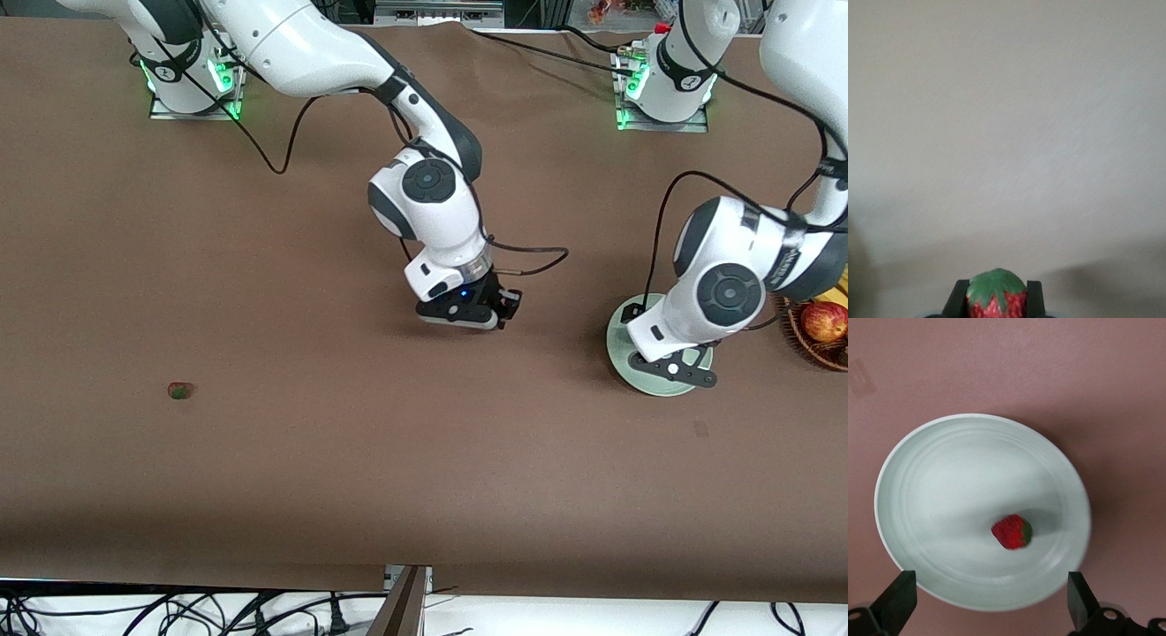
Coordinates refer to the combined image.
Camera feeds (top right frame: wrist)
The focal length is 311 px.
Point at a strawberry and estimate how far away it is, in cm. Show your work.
Location: (997, 309)
Edges: (967, 308), (1025, 311)
Size in the image = sqrt((1025 - 967)^2 + (311 - 308)^2) = 58 px
Real size: about 2.5 cm
Depth = focal length * real size / size in the image = 311 * 2.5 / 58 = 13.4 cm
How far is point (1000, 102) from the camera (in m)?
0.242
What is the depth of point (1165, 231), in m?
0.199
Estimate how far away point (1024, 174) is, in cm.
23.4
